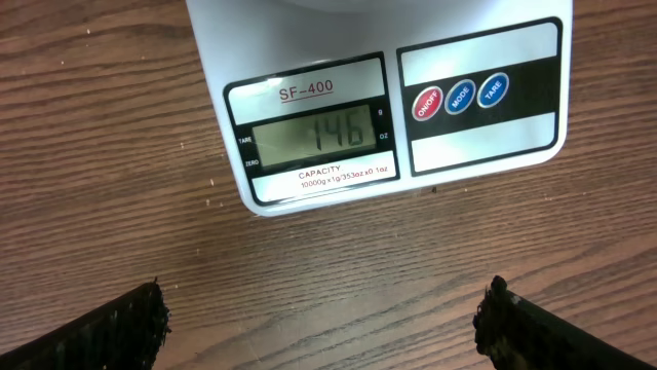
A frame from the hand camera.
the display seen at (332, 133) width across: 1.8 centimetres.
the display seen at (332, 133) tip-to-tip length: 5.1 centimetres.
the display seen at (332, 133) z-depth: 14.7 centimetres.
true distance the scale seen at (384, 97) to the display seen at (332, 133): 2.7 centimetres.
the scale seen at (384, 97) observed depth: 14.2 centimetres.
